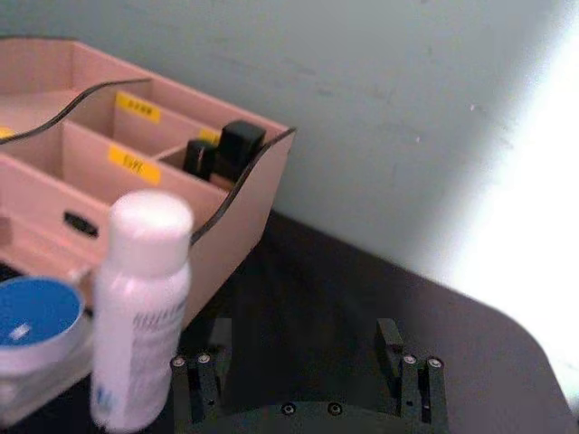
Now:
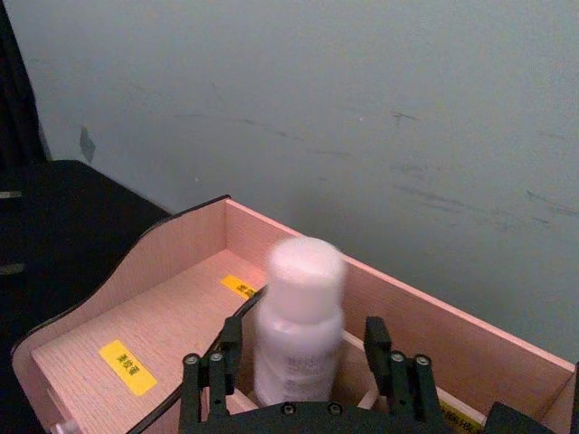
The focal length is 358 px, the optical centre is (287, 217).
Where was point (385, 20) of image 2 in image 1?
out of view
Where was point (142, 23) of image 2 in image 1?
out of view
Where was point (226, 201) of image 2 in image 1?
[73, 43]
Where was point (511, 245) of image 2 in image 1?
[280, 95]
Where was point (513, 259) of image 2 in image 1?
[281, 104]
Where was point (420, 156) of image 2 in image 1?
[227, 30]
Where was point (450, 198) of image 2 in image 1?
[245, 62]
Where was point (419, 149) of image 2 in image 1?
[227, 25]
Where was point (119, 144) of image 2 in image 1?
out of view
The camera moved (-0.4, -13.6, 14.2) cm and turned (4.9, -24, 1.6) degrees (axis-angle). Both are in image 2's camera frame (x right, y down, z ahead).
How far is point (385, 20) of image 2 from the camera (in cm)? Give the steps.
Match in image 1: out of view, so can't triangulate
Depth by eye ≈ 27.0 cm
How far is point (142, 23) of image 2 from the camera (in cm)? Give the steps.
Match in image 1: out of view, so can't triangulate
Depth by eye ≈ 45.4 cm
